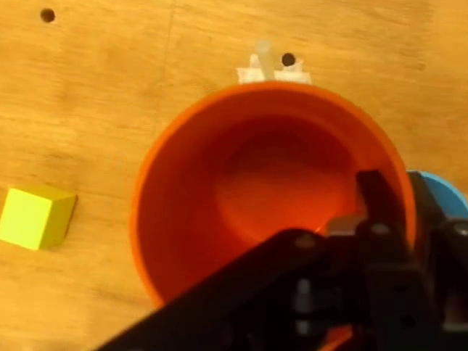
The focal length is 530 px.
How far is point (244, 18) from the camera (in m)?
0.35
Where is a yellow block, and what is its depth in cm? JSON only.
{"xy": [39, 204], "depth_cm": 33.3}
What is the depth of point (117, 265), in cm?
36.7
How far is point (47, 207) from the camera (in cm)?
33.3
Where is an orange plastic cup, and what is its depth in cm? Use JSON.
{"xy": [255, 159], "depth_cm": 20.8}
